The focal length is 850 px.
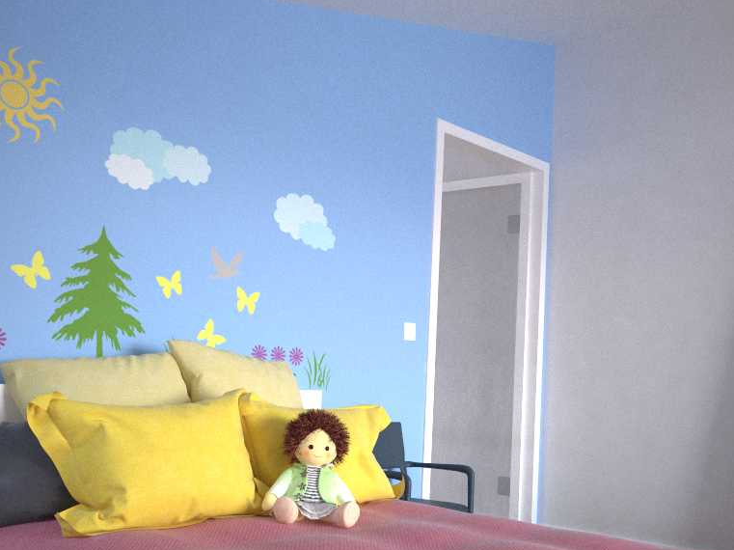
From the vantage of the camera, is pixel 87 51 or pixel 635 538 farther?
pixel 635 538

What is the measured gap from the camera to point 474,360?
5005mm

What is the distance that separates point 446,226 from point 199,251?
2.39 m

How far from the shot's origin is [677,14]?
14.9ft

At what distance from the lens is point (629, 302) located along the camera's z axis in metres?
4.52

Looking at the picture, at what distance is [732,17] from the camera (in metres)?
4.35

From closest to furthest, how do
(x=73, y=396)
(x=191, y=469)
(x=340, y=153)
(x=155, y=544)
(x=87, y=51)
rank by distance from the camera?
(x=155, y=544)
(x=191, y=469)
(x=73, y=396)
(x=87, y=51)
(x=340, y=153)

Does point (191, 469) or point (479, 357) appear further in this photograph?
point (479, 357)

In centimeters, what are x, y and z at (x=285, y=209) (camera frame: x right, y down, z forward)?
(-32, -26, 345)

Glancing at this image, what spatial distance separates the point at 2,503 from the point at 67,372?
442 millimetres

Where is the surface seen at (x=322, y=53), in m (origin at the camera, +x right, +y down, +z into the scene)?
(-0.18, -0.92, 3.64)

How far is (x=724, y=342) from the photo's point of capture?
13.6ft

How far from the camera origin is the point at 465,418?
4993 millimetres

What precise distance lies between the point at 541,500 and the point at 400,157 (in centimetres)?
213

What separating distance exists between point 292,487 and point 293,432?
155 mm

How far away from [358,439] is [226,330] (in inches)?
31.2

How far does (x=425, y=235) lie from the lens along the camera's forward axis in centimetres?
409

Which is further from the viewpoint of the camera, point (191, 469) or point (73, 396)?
point (73, 396)

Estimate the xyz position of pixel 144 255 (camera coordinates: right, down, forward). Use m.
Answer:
(-0.76, -0.07, 2.96)

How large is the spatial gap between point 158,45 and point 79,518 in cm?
170

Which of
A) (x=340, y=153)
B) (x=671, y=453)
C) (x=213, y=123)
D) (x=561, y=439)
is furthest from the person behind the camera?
(x=561, y=439)

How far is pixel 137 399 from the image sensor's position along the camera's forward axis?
2.50 m

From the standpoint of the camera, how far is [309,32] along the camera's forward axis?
11.8 ft
